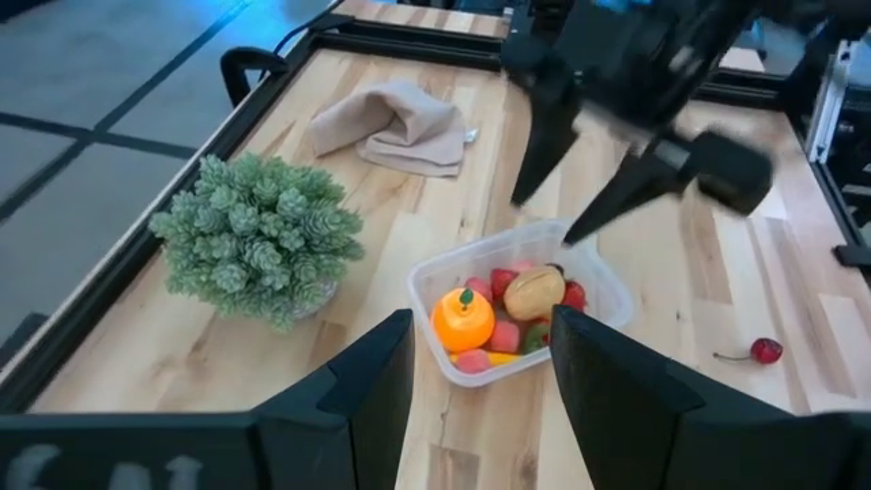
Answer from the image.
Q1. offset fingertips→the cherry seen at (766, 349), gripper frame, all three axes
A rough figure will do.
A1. Right by 28cm / down by 16cm / forward by 23cm

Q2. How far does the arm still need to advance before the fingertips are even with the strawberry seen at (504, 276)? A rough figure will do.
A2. 28cm

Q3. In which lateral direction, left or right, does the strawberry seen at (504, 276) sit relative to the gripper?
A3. Right

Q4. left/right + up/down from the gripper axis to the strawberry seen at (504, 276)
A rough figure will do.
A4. Right by 5cm / down by 11cm

